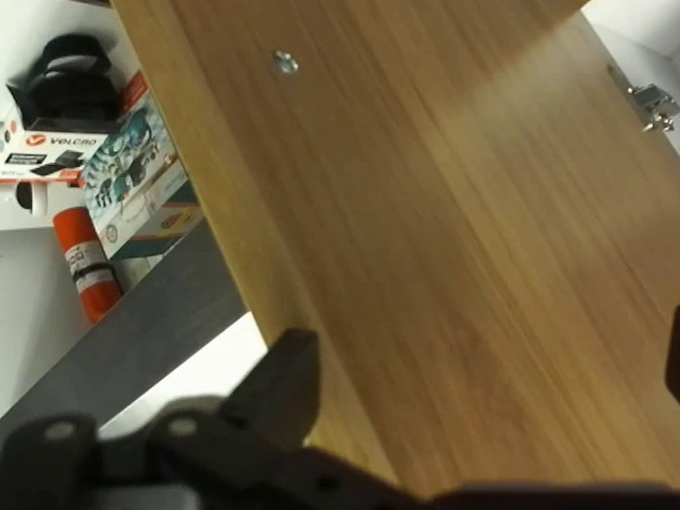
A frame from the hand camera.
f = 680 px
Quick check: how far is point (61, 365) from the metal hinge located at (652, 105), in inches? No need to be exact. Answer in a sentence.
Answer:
The actual distance between point (61, 365) and the metal hinge located at (652, 105) is close to 21 inches.
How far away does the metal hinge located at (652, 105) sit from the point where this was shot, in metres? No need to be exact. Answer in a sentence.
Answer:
Looking through the camera, the metal hinge located at (652, 105) is about 0.50 metres away.
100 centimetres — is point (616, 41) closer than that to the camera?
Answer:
Yes.
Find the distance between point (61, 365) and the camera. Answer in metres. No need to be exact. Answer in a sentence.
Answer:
The depth of point (61, 365) is 0.63 metres.
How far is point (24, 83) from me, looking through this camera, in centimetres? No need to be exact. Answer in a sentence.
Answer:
Looking through the camera, point (24, 83) is about 107 centimetres away.
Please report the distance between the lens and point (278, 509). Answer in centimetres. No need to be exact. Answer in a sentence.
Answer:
The camera is separated from point (278, 509) by 10 centimetres.
